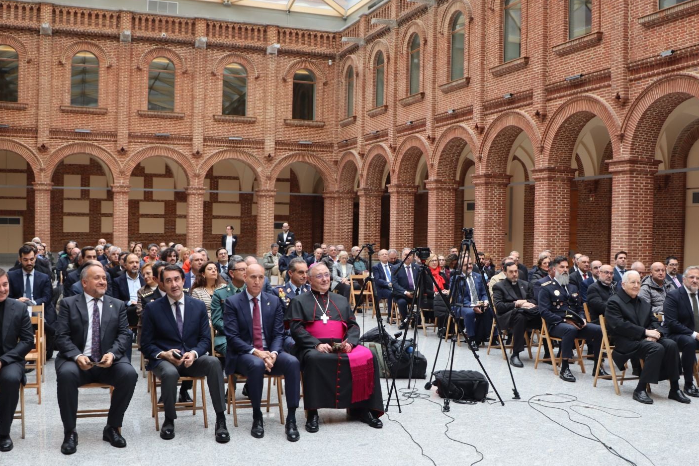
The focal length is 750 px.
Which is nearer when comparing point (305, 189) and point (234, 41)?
point (234, 41)

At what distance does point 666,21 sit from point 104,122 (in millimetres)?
19753

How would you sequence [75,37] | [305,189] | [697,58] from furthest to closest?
[305,189] → [75,37] → [697,58]

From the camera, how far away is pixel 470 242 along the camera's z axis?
26.2ft

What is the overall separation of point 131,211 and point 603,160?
752 inches

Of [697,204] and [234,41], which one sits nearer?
[697,204]

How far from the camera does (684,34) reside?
44.6 ft

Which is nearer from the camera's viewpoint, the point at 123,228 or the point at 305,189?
the point at 123,228

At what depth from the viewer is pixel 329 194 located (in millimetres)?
28760

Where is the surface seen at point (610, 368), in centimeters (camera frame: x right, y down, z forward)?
(309, 160, 880)

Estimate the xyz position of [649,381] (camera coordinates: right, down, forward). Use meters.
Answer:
(3.13, 1.55, 7.74)

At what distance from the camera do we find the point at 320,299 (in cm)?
705

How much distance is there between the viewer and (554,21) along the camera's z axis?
17.0 m

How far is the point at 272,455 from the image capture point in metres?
5.73

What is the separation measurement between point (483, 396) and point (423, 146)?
602 inches

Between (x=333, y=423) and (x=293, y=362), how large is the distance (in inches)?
28.1

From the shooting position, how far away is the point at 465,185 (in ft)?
92.8

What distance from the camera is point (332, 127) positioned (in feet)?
94.6

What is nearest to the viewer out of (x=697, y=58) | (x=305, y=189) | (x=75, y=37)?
(x=697, y=58)

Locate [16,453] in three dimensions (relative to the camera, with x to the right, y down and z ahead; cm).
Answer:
(-250, 166, 564)

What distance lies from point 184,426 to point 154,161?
1035 inches

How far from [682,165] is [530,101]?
16.1 ft

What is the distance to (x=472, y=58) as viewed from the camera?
19.8 meters
